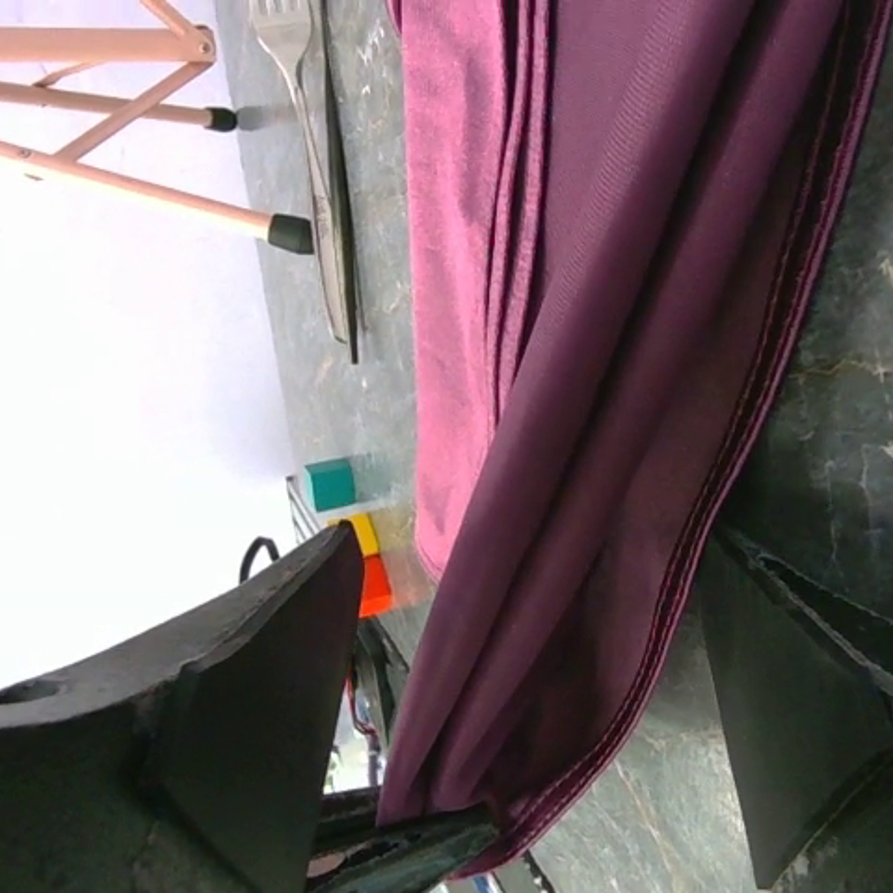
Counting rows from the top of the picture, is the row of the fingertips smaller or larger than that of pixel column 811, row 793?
smaller

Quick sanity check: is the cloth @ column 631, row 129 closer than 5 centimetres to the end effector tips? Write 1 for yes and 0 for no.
0

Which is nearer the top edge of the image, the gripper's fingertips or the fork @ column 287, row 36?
the fork @ column 287, row 36

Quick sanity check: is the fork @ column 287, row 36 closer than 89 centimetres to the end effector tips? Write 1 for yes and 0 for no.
1

